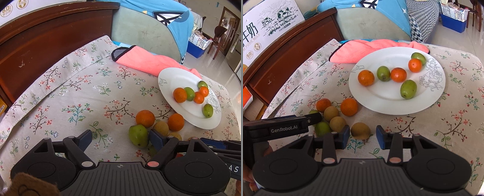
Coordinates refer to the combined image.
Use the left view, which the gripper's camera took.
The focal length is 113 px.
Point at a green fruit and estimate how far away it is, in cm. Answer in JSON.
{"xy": [138, 135], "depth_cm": 14.8}
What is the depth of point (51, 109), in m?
0.188
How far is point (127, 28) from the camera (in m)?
0.381
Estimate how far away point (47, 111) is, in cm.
18.4
